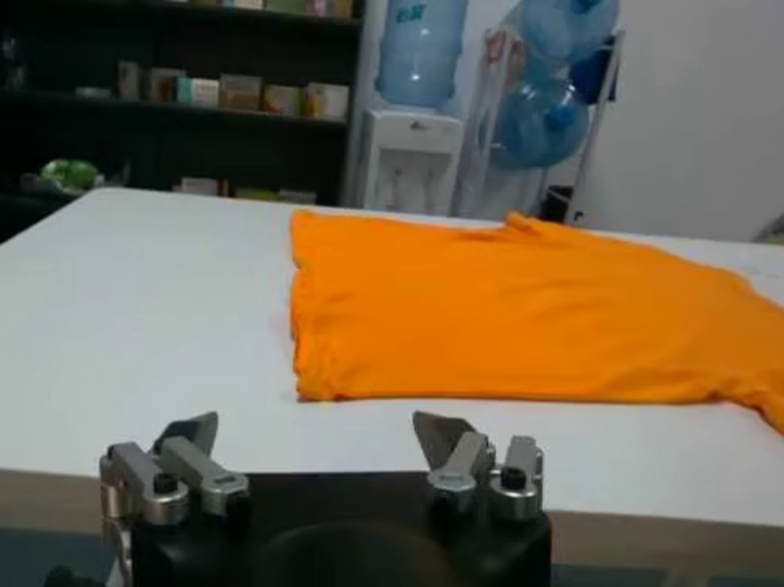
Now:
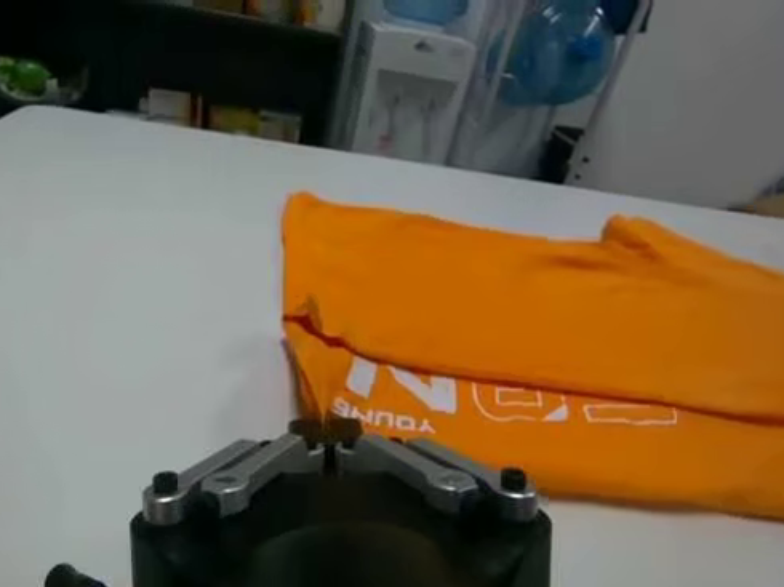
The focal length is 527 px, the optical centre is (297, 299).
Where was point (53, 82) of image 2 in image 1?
[100, 177]
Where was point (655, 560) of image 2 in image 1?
[523, 416]
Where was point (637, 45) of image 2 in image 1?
[610, 113]
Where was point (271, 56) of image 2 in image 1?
[286, 144]
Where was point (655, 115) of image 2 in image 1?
[642, 171]
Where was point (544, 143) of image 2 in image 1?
[541, 202]
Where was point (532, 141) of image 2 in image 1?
[530, 201]
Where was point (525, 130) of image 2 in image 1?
[523, 192]
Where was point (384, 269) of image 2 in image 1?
[364, 278]
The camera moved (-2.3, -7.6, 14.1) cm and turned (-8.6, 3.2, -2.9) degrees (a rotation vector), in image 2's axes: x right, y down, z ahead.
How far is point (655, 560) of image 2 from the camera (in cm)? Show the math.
In image 1: (523, 416)
Lens distortion: small
With the camera's turn undone = (523, 416) rotated by (8.6, -3.2, 2.9) degrees = (480, 343)
Parallax in y = 343 − 560 = -217 px
Pixels from centre = 343 − 299 = 44 px
Depth = (focal length × move down − pixels from centre × move ahead) ÷ parallax = (527 × (-7.6) − 44 × 14.1) ÷ (-217) = (-4005.2 − 620.4) ÷ (-217) = -4625.6 ÷ (-217) = 21.3 cm
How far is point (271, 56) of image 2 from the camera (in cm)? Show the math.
In image 1: (286, 144)
Lens distortion: small
With the camera's turn undone = (286, 144) rotated by (8.6, -3.2, 2.9) degrees = (265, 52)
Parallax in x = 265 − 271 = -6 px, too small to triangulate
Depth ≈ 177.2 cm
